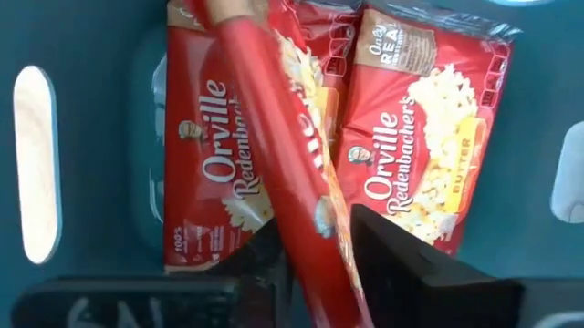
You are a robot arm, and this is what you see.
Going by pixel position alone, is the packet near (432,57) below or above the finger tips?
The packet near (432,57) appears above the finger tips in the camera image.
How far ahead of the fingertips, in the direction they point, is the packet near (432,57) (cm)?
The packet near (432,57) is 8.4 centimeters ahead.
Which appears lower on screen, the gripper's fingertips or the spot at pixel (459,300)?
The spot at pixel (459,300) is lower in the image.
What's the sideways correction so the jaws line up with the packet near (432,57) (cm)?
It's 7.0 centimeters right.
